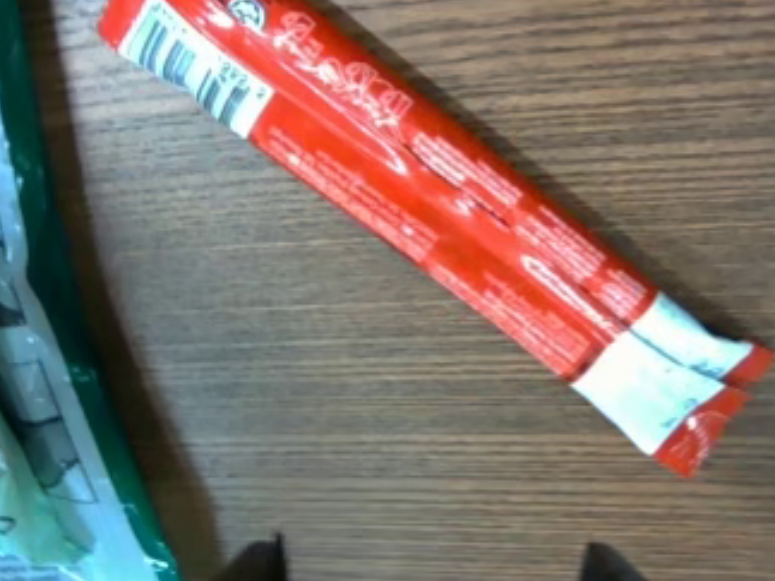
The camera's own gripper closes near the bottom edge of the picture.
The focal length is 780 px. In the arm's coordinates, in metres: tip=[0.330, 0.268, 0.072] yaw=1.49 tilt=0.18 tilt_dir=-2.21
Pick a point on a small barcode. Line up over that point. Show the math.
Small barcode: at (164, 44)
Where the gripper would land: (491, 331)
Offset right in the image ≈ -0.065 m
Offset up in the image ≈ 0.060 m
Image right, in the arm's axes = (cos(yaw), sin(yaw)) = (cos(1.49), sin(1.49)) = (0.081, 0.997)
Image up, in the arm's axes = (-sin(yaw), cos(yaw)) = (-0.997, 0.081)
Move = offset right * image right + offset up * image up = -0.065 * (0.081, 0.997) + 0.060 * (-0.997, 0.081) = (-0.065, -0.060) m
Goal = tip + move = (0.330, 0.268) + (-0.065, -0.060) = (0.265, 0.208) m
Distance to move = sqrt((-0.065)^2 + (-0.060)^2) = 0.088 m
Lined up before the move (within 0.02 m)? 0.088 >= 0.02, so no
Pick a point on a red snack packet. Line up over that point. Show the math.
Red snack packet: at (207, 20)
Where the gripper would land: (491, 331)
Offset right in the image ≈ -0.054 m
Offset up in the image ≈ 0.065 m
Image right, in the arm's axes = (cos(yaw), sin(yaw)) = (cos(1.49), sin(1.49)) = (0.081, 0.997)
Image up, in the arm's axes = (-sin(yaw), cos(yaw)) = (-0.997, 0.081)
Move = offset right * image right + offset up * image up = -0.054 * (0.081, 0.997) + 0.065 * (-0.997, 0.081) = (-0.069, -0.049) m
Goal = tip + move = (0.330, 0.268) + (-0.069, -0.049) = (0.261, 0.219) m
Distance to move = sqrt((-0.069)^2 + (-0.049)^2) = 0.085 m
Lined up before the move (within 0.02 m)? 0.085 >= 0.02, so no
